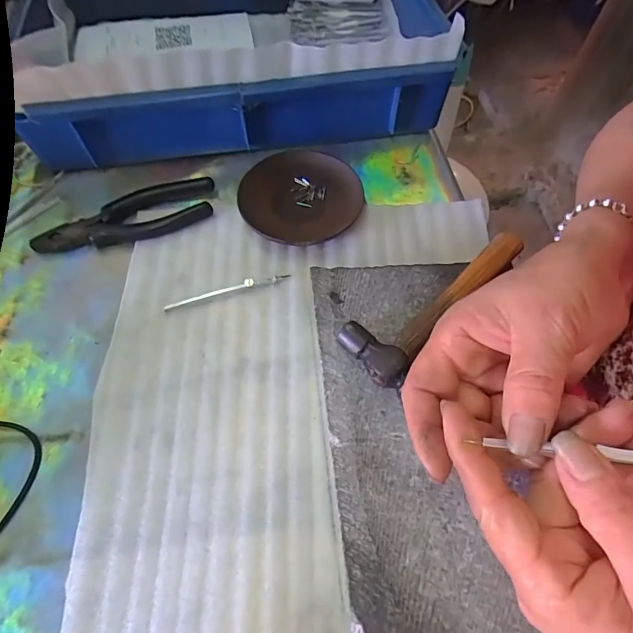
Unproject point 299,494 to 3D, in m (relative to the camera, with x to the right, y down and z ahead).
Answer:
(-0.012, 0.122, 0.297)

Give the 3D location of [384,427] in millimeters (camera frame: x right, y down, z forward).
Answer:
(42, 68, 266)

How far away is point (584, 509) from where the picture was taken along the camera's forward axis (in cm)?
16.3

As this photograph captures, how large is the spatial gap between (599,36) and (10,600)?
4.219ft

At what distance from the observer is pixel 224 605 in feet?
0.86

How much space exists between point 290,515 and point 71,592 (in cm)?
14.4

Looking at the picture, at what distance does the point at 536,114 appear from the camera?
1309mm

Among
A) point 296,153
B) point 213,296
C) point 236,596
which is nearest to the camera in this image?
point 236,596

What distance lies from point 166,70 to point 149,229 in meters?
0.14

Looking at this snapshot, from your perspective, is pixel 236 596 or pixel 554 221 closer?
pixel 236 596

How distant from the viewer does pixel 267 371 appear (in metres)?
0.34

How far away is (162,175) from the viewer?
45.0cm

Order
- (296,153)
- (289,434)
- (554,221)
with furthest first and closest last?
(554,221) > (296,153) > (289,434)

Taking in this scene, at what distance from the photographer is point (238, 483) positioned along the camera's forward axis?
0.982 feet

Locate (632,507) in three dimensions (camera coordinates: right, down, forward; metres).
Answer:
(0.113, 0.068, 0.155)

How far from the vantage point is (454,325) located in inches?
8.36

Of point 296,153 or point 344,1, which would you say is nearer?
point 296,153

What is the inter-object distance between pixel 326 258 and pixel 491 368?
206 millimetres

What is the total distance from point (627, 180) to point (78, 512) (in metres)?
0.43

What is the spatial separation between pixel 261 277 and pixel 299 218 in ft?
0.23

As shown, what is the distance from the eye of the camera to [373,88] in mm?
396

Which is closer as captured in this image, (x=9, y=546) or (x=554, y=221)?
(x=9, y=546)

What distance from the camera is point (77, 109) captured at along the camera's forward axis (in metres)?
0.37
